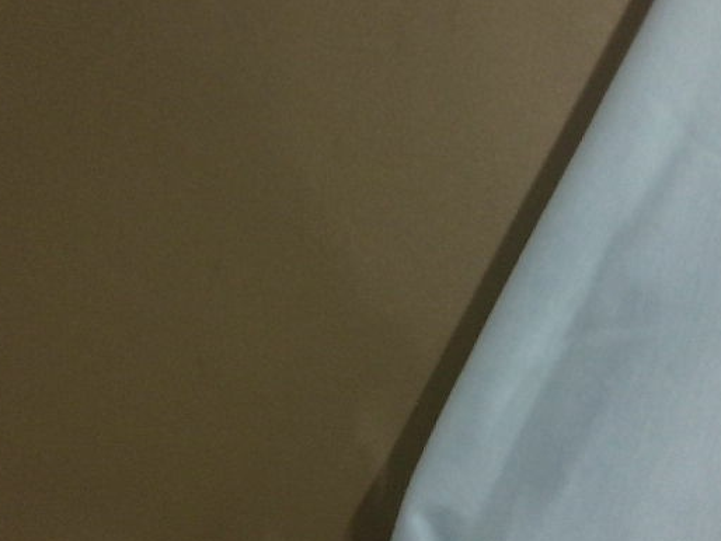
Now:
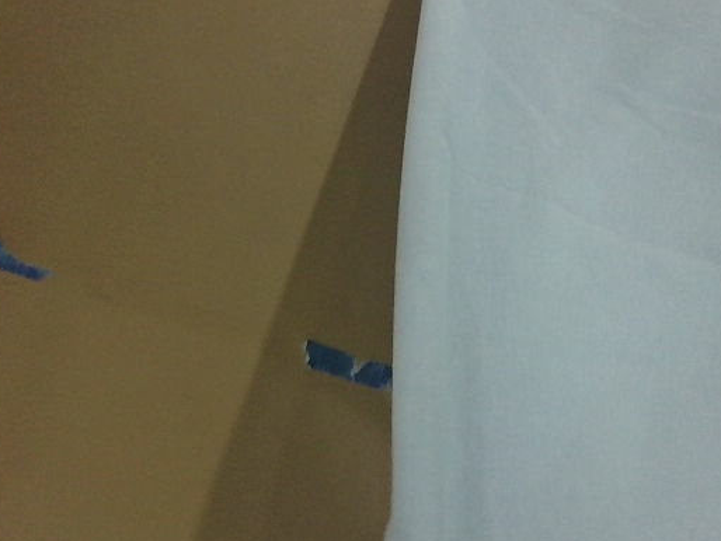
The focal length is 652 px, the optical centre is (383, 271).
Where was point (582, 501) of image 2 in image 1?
out of view
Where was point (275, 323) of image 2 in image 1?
out of view
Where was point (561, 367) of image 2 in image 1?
out of view
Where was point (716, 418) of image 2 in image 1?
out of view
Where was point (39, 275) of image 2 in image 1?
out of view
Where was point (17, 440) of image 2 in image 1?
out of view
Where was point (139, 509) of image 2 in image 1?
out of view
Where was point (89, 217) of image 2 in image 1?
out of view
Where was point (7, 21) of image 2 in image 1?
out of view
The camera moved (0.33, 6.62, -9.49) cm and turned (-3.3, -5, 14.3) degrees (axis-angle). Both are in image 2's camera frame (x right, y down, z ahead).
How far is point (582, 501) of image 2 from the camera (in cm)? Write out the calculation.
Same point in image 1: out of view, so can't triangulate
Depth by eye ≈ 26.5 cm
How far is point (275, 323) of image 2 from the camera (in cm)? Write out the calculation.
Same point in image 1: out of view, so can't triangulate
Depth by eye ≈ 25.1 cm
